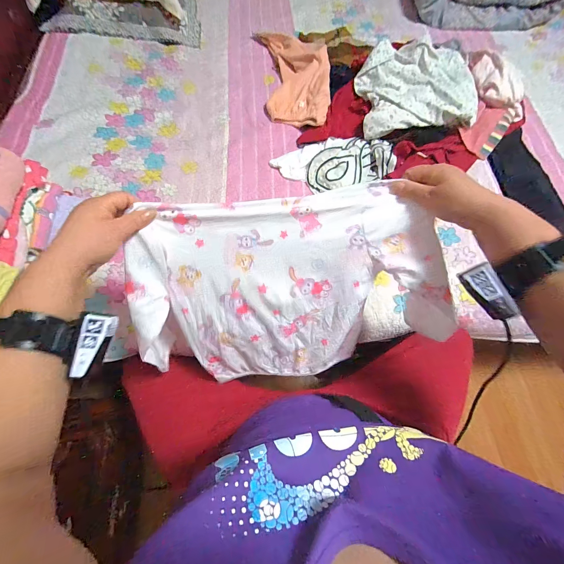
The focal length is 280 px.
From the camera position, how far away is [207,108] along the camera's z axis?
0.83 metres

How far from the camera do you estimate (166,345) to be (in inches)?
21.48

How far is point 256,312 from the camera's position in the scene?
17.97 inches

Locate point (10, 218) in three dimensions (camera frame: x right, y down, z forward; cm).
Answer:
(-50.6, -11.9, 51.7)

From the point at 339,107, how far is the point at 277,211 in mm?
568

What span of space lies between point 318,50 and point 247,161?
0.41 m

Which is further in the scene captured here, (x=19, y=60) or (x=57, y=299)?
(x=19, y=60)

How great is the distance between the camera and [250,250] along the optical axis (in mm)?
409

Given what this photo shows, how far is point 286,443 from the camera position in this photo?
28.6cm

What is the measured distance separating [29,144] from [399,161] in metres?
0.98

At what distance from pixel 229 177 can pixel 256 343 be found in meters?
0.47

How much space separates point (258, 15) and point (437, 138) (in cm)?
77.4

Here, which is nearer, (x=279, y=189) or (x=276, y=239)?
(x=276, y=239)

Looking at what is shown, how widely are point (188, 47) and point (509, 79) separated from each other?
0.96 m

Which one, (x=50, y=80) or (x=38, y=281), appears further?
(x=50, y=80)

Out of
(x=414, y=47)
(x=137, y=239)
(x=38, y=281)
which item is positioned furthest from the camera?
(x=414, y=47)

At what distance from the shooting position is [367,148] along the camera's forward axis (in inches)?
29.56

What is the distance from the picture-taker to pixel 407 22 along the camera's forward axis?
99.6 centimetres

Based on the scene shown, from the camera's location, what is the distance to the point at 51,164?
0.71 meters

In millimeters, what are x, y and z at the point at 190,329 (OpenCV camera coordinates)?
(-154, 81, 466)

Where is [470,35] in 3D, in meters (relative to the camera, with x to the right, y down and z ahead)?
(0.646, -0.844, 0.948)

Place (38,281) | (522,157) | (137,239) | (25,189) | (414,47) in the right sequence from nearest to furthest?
1. (38,281)
2. (137,239)
3. (25,189)
4. (414,47)
5. (522,157)

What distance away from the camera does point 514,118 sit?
0.77 metres
